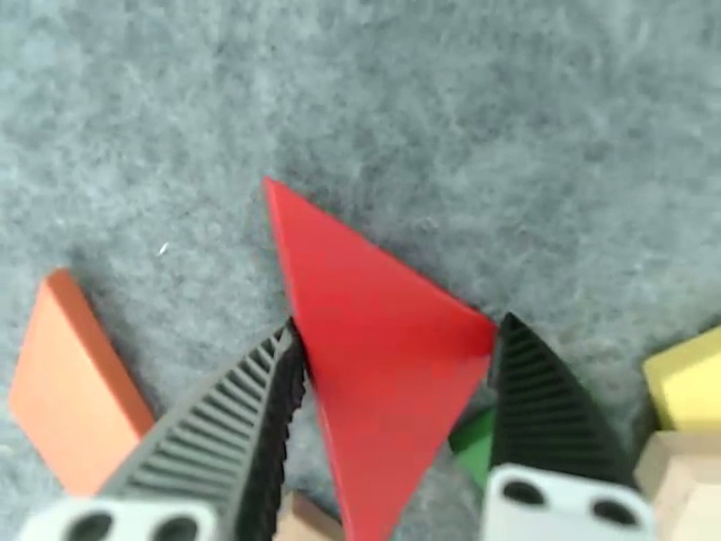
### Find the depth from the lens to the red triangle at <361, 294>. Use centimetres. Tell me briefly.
Estimated at 11.0 cm.

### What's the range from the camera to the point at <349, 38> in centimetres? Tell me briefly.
Estimated at 10.2 cm.

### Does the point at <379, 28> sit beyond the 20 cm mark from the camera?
No.

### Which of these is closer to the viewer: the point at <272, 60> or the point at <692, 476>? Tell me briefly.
The closer one is the point at <272, 60>.

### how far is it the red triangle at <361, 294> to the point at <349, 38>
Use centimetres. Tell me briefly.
Around 5.2 cm.

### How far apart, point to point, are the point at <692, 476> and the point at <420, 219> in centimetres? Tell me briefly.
9.2 cm or so.

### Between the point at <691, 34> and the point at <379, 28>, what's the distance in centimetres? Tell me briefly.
Estimated: 6.6 cm.

